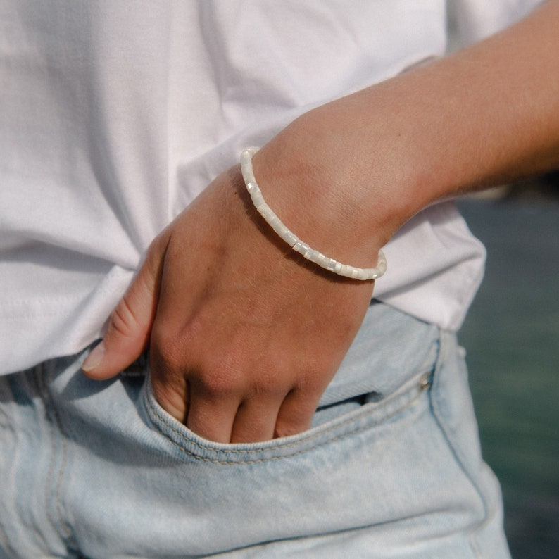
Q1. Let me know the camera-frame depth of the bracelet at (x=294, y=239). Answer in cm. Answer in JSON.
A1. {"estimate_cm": 36.7}

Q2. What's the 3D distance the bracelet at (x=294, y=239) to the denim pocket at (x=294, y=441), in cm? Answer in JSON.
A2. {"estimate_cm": 8.6}

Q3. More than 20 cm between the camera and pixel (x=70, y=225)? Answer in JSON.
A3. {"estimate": true}

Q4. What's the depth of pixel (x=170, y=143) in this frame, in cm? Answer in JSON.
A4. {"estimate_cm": 41.1}

